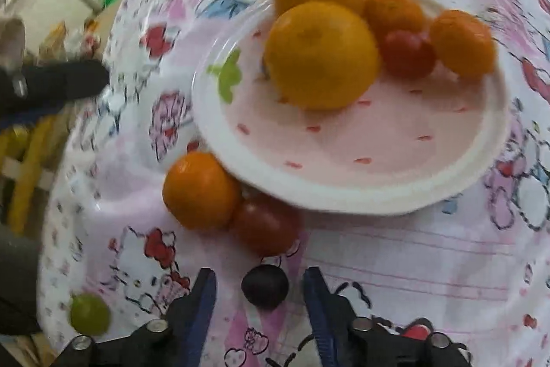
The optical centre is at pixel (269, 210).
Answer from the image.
in camera coordinates (x right, y down, z forward), what is the position of the biggest mandarin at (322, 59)? use metres.
(0.029, -0.068, 0.107)
What is the camera-relative position of the dark round grape, in metres, with the axes x right, y down, z forward?
(0.003, 0.036, 0.125)
